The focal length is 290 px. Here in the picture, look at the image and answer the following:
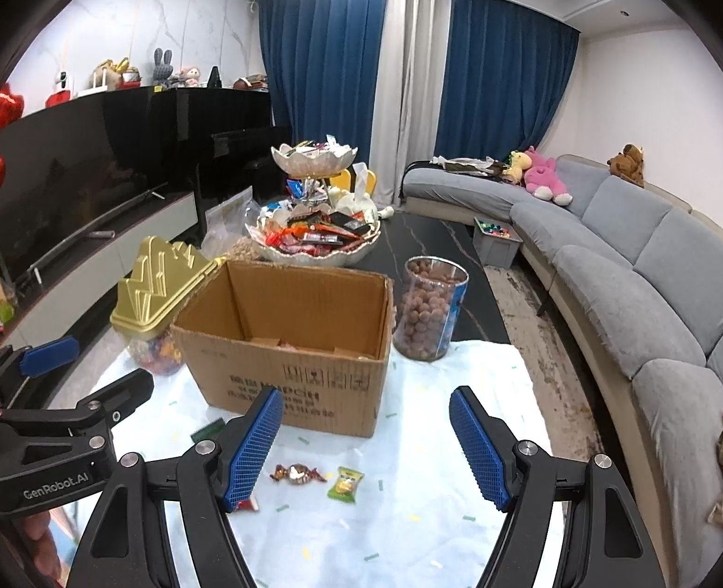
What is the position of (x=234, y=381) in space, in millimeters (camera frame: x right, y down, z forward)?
(-143, 96, 288)

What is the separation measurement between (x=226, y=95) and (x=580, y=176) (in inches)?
111.12

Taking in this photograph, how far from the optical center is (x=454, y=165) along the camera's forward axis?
186.4 centimetres

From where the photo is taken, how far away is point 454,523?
229 mm

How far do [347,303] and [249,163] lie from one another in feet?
6.336

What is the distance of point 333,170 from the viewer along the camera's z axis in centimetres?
58.3

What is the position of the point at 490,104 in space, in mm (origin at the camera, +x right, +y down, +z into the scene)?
(1144, -1728, 1985)

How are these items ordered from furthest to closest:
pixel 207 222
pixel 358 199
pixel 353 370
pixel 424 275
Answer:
pixel 358 199 > pixel 207 222 > pixel 424 275 > pixel 353 370

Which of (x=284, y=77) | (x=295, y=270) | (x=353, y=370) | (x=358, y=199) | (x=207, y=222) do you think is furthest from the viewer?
(x=284, y=77)

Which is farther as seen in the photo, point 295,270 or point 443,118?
point 443,118

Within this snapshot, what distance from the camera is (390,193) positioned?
8.378ft

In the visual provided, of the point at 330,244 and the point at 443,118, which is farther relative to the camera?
the point at 443,118

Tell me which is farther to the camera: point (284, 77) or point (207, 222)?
point (284, 77)

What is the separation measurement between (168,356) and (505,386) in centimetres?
53.4

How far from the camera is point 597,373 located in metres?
0.718

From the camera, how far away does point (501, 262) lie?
1.620m

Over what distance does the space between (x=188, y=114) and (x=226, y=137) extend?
0.371 meters

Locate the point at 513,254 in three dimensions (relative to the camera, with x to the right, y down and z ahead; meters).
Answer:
(0.930, -0.252, 1.575)

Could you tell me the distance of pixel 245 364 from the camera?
0.266 metres

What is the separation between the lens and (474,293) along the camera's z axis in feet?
2.078

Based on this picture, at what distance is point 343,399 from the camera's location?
10.91 inches

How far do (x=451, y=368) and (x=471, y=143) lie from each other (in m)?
2.472

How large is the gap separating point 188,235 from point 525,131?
2.863 meters
